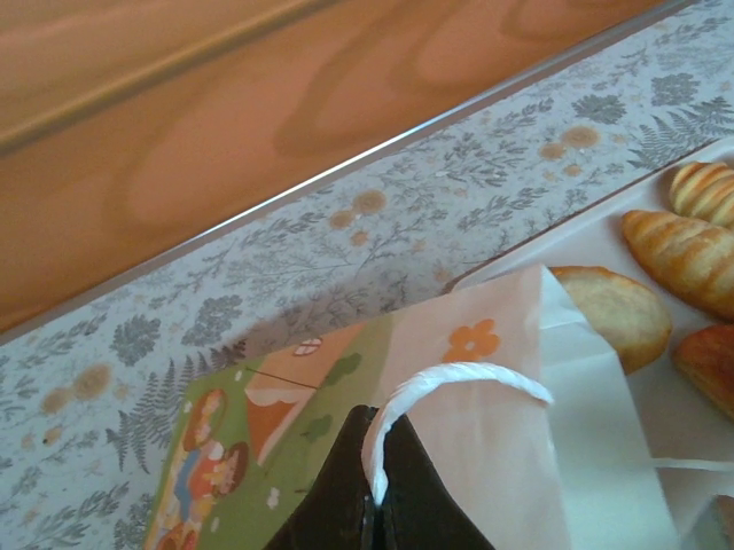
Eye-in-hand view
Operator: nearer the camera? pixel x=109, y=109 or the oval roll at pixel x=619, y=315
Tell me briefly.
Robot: That's the oval roll at pixel x=619, y=315.
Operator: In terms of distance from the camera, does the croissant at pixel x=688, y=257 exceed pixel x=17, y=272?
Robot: no
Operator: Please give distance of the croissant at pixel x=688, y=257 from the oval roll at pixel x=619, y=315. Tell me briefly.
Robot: Around 9.3 centimetres, point to point.
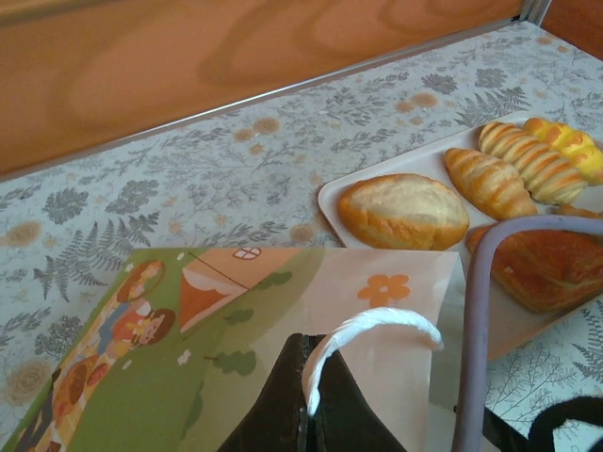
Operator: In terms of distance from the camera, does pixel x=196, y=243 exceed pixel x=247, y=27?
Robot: no
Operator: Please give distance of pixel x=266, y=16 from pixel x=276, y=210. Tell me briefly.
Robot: Around 31.6 centimetres, point to point.
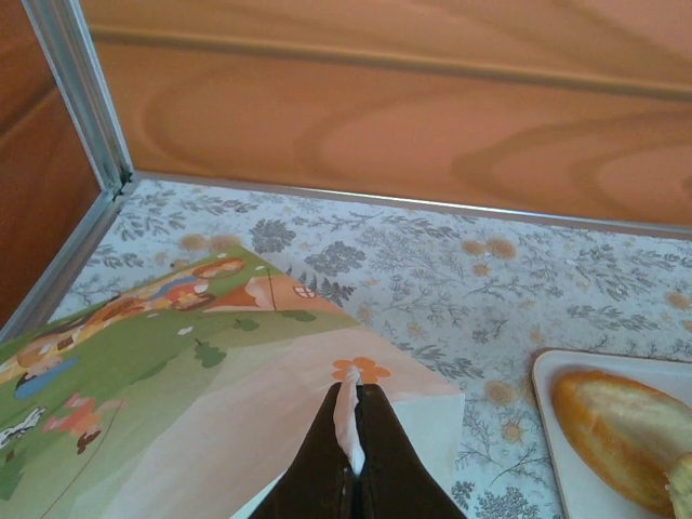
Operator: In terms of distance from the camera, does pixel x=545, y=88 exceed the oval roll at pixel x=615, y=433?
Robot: yes
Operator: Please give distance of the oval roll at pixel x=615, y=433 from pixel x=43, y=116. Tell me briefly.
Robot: Around 66.5 centimetres, point to point.
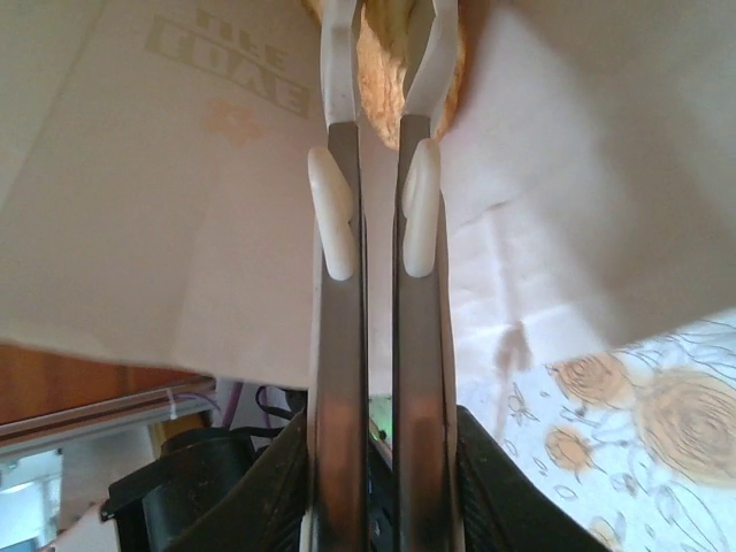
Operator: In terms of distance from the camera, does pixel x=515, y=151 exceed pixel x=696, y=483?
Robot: yes
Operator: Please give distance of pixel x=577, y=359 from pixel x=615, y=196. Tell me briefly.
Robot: Around 6.7 centimetres, point to point.
